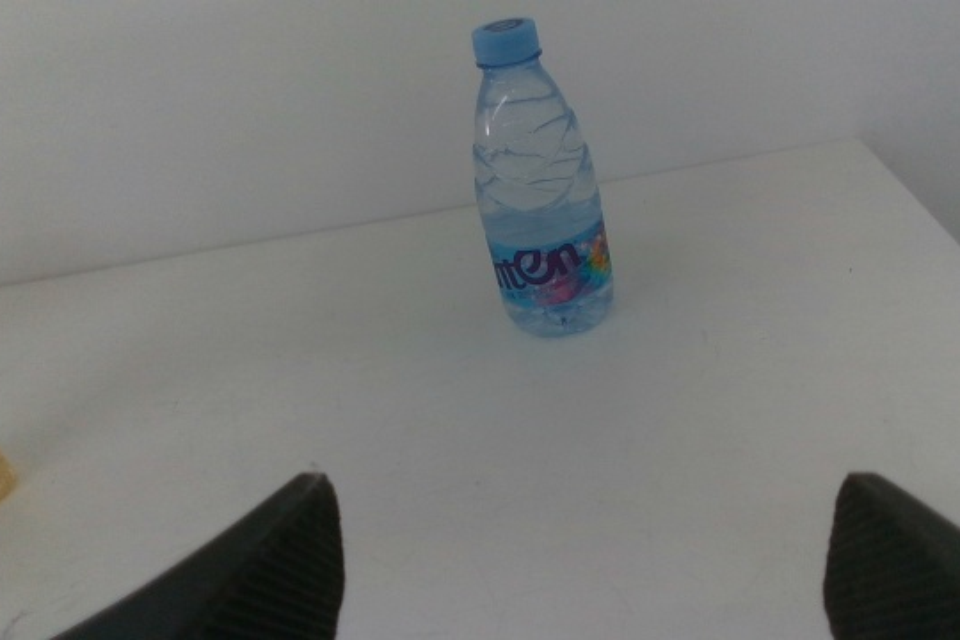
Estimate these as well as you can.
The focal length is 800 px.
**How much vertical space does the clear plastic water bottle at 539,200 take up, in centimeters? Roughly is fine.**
17

